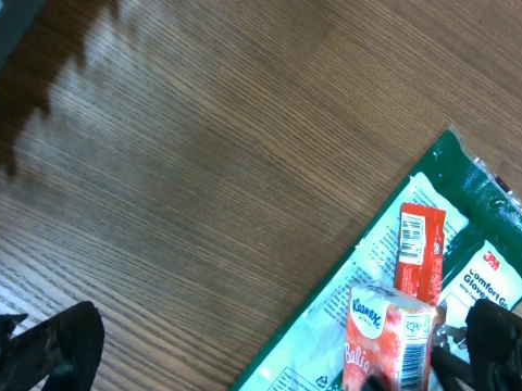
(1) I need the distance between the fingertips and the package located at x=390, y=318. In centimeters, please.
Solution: 11.3 centimetres
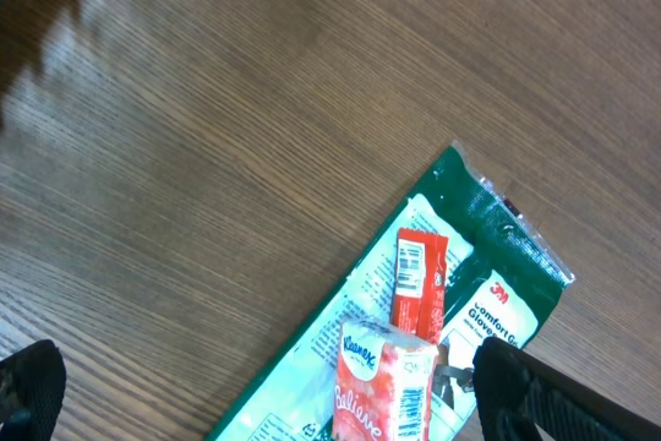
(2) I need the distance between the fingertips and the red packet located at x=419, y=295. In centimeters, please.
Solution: 15.9 centimetres
